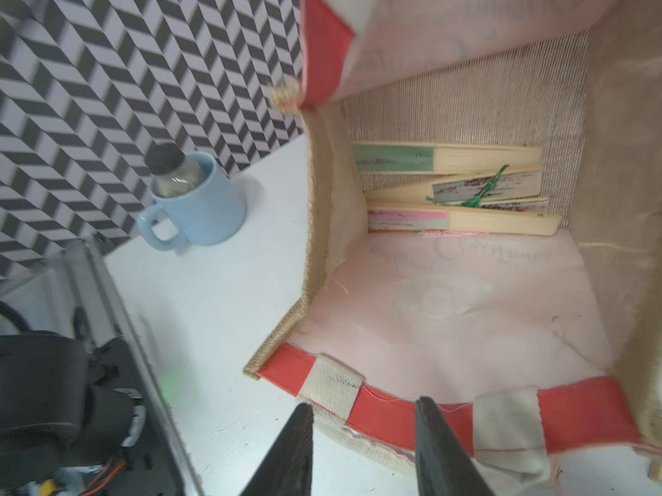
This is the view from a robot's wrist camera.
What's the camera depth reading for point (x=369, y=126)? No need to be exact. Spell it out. Two hundred sixty-seven millimetres
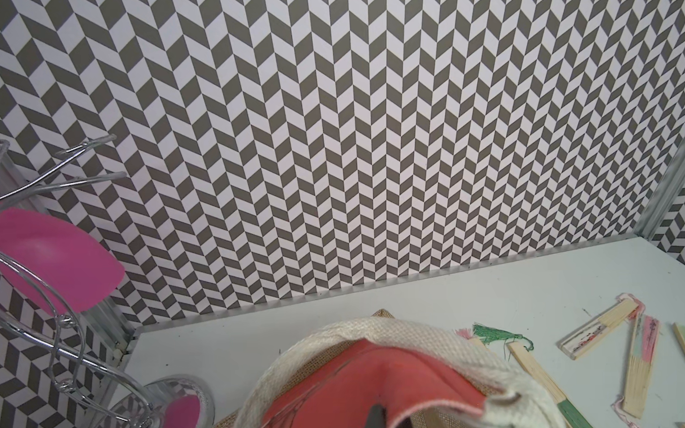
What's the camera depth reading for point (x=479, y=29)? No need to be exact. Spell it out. Four hundred twenty-seven millimetres
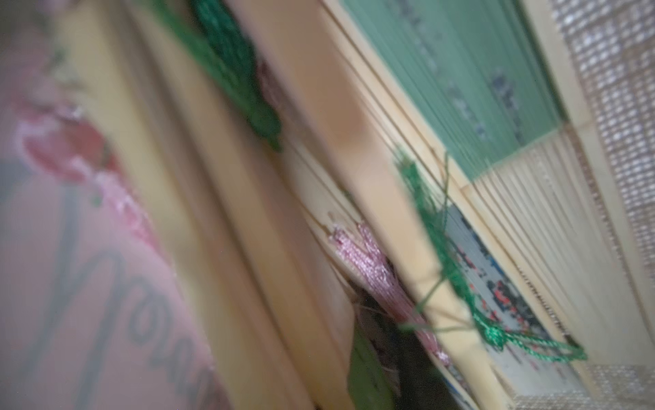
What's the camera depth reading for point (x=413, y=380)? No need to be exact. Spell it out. Sixty-five millimetres
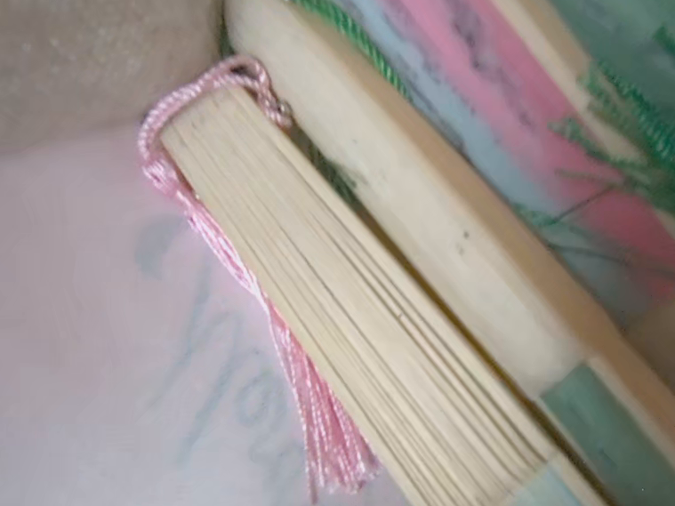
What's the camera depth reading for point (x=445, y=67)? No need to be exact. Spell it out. One hundred thirteen millimetres
